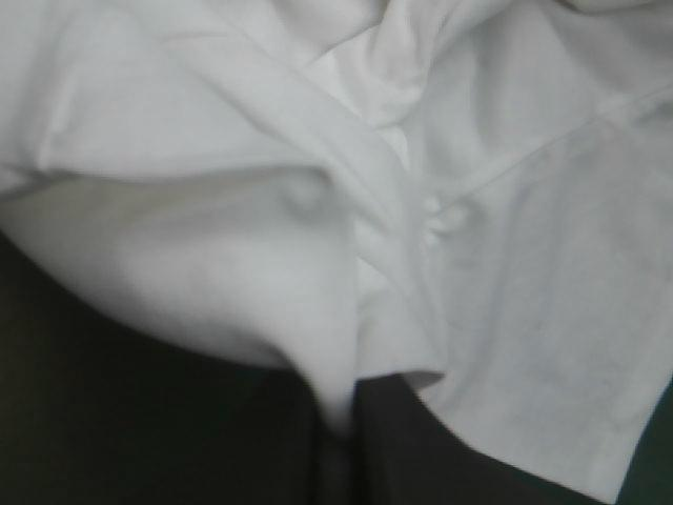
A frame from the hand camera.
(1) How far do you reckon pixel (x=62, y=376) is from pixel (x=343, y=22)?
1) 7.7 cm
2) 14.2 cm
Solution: 2)
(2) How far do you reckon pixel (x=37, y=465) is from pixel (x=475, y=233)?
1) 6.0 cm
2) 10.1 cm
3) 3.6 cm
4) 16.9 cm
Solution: 4)
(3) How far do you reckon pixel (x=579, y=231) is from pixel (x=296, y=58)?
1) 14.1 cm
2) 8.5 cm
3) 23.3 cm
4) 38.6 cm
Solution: 1)
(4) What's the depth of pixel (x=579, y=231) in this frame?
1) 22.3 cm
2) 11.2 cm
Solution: 1)
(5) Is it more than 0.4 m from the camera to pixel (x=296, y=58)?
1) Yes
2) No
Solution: 2)
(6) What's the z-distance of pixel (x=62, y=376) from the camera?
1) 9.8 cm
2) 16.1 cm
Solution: 2)
